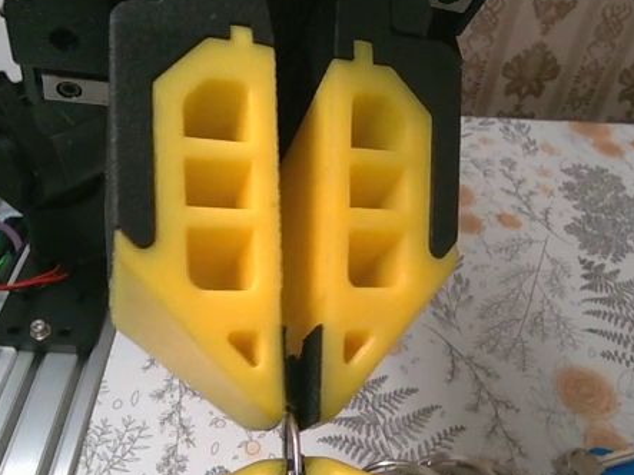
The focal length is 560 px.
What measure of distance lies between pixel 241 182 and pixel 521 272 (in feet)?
1.33

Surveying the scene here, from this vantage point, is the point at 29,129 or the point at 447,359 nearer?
the point at 29,129

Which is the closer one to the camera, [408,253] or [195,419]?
[408,253]

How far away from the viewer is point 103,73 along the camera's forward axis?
0.407ft

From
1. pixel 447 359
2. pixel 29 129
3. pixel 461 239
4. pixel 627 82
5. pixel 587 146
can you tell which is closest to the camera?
pixel 29 129

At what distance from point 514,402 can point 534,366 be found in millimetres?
37

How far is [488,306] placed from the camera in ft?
1.40

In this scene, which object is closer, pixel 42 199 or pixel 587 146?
pixel 42 199

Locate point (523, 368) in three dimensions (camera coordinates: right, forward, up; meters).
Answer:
(0.141, 0.385, -0.090)

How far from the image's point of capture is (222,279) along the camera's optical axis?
9.7cm

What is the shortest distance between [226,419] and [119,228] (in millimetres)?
282

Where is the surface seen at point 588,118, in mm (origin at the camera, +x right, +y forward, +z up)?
(345, 738, 151)

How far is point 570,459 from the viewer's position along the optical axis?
33.3cm

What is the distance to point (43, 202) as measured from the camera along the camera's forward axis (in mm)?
352

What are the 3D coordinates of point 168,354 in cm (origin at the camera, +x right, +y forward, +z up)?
(-2.5, 9.3, -2.0)

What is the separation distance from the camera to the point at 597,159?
1.944ft

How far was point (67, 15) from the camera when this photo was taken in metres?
0.11

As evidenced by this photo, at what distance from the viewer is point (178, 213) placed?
0.09 m

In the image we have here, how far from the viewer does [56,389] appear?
34.4 cm

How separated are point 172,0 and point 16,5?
36 mm

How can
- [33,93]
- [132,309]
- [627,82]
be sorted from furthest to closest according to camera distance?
1. [627,82]
2. [33,93]
3. [132,309]

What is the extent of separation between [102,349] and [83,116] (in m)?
0.15

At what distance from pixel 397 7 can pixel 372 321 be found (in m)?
0.06
